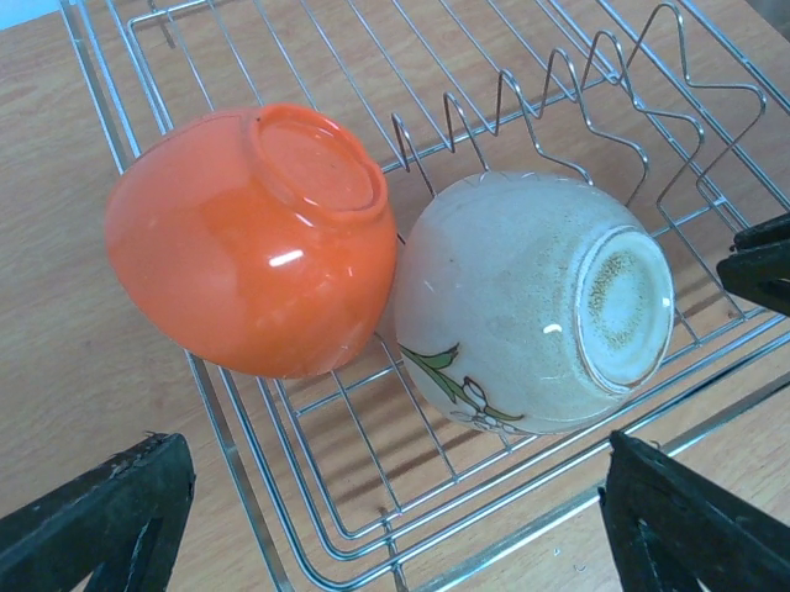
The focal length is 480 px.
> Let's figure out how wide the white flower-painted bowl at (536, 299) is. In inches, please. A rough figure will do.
4
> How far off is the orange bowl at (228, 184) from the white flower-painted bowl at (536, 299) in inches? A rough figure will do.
4
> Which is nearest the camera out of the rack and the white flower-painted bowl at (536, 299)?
white flower-painted bowl
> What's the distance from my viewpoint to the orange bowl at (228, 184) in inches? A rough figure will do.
6
